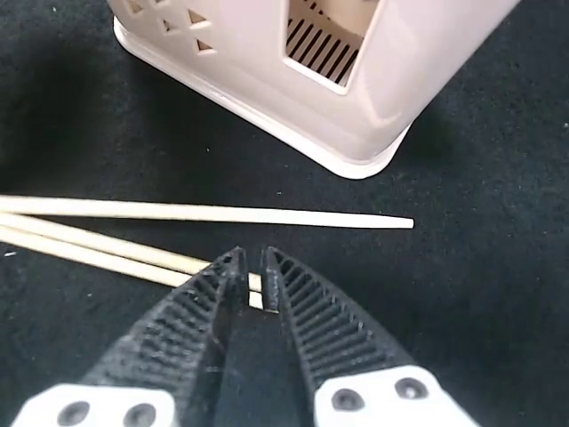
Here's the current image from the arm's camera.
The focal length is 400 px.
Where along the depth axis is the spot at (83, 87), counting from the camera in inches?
7.2 in
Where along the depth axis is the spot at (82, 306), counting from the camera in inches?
6.3 in
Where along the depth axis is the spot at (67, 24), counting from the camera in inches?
7.5 in
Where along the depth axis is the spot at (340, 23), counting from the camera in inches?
7.3 in
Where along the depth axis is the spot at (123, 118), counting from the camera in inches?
7.1 in
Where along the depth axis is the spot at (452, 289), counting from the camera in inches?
6.5 in
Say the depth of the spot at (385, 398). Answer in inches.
3.0 in
